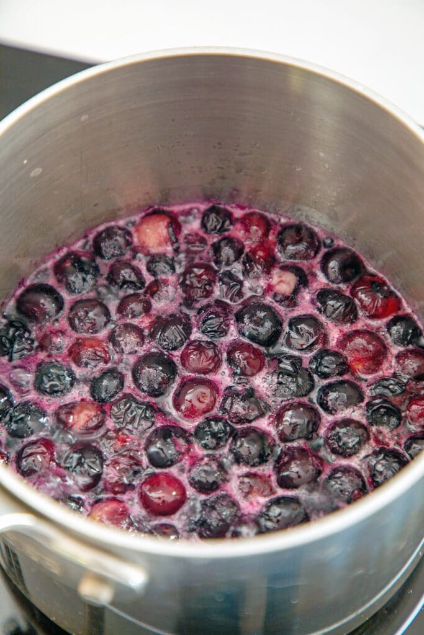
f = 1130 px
**Question:** Less than 20 cm between the lens and the blueberry located at [282, 513]? (Y/N)
**Answer:** N.

**Question:** Quick one: point [398, 390] nearer the lens than point [406, 17]? (Y/N)
**Answer:** Y.

**Question:** What's the distance from my viewpoint to the dark blue berry located at [154, 374]? Tell me briefly.
**Answer:** Roughly 34.8 cm from the viewpoint.

**Question:** Based on this photo, what's the distance between the dark blue berry located at [154, 374] and the glossy berry skin located at [375, 297]? Tell me briefly.
**Answer:** Best guess: 7.7 cm.

**Question:** Q: distance between point [398, 390] and the blueberry located at [282, 513]? Tell me briefly.
**Answer:** My estimate is 6.0 cm.

**Question:** How far is point [198, 331] located from point [406, 17]? Tell me briefly.
**Answer:** Roughly 15.0 cm.

**Question:** Work out how far the glossy berry skin located at [375, 297] is from the camera's viewpoint. Tell me briefly.
**Answer:** 36.6 cm.

